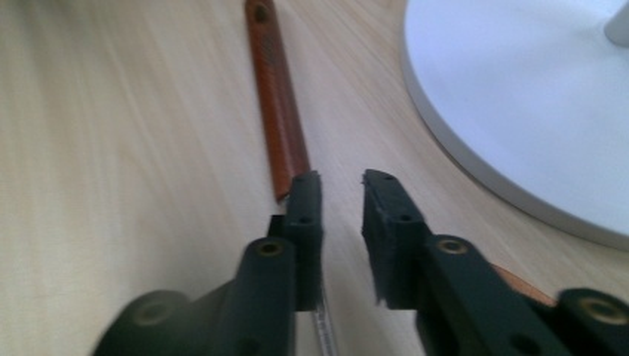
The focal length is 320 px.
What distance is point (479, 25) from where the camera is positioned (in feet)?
0.53

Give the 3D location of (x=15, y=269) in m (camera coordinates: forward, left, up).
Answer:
(0.139, 0.129, -0.040)

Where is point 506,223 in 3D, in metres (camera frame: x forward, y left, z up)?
(0.131, -0.079, -0.018)

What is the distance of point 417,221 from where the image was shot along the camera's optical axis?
0.07 m

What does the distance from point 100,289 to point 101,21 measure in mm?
163

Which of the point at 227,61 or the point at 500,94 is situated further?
the point at 227,61

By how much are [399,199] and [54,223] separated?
6.11 inches

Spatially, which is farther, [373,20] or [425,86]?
[373,20]

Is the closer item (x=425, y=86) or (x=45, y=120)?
(x=425, y=86)

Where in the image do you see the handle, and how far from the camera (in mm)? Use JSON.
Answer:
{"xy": [278, 111], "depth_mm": 143}

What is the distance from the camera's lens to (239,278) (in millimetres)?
62

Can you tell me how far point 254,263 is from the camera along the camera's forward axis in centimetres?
6.6

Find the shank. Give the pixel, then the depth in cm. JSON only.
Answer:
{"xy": [322, 327], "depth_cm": 12.1}

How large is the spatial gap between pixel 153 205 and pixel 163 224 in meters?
0.01

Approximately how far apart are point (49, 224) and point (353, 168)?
0.464 feet

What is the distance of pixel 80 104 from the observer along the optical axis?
0.566ft

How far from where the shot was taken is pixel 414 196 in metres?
0.14

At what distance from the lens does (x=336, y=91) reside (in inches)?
6.42

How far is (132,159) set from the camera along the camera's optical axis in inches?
6.16
